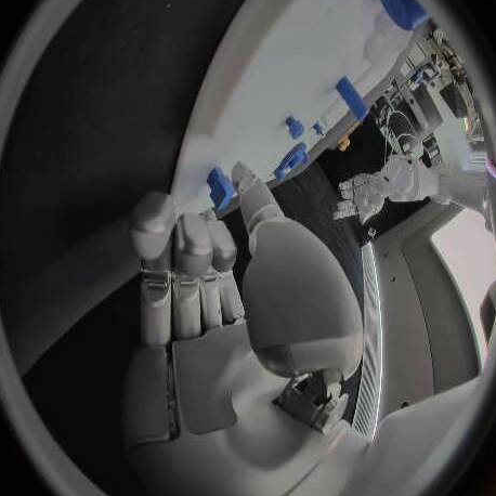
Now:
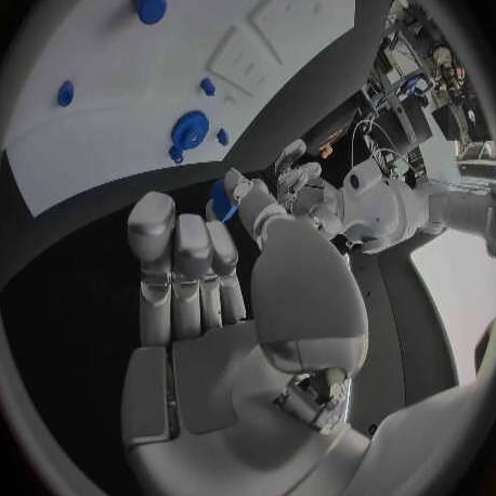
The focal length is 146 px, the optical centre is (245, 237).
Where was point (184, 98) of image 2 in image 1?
[301, 138]
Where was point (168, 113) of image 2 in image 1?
[289, 147]
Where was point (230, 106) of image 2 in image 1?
[313, 138]
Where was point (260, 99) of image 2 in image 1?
[327, 129]
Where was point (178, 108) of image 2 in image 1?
[294, 144]
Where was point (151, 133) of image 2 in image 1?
[274, 161]
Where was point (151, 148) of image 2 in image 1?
[267, 171]
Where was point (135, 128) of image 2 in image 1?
[271, 158]
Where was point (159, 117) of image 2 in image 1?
[284, 150]
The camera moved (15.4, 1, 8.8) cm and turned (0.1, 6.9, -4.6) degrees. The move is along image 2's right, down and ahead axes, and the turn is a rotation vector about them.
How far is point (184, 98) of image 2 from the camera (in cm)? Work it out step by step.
Same point in image 1: (301, 138)
Lens distortion: too large to triangulate
Depth ~ 14.0 cm
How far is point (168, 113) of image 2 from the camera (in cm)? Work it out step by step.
Same point in image 1: (289, 147)
Lens distortion: too large to triangulate
Depth ~ 14.3 cm
